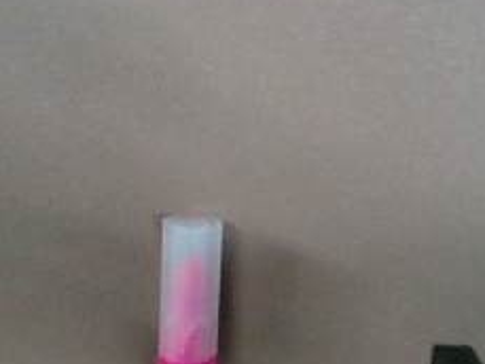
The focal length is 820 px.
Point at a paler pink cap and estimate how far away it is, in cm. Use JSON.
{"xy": [189, 297], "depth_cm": 20.7}
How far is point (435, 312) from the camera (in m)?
0.215
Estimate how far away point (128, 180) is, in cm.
21.8
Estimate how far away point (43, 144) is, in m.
0.219
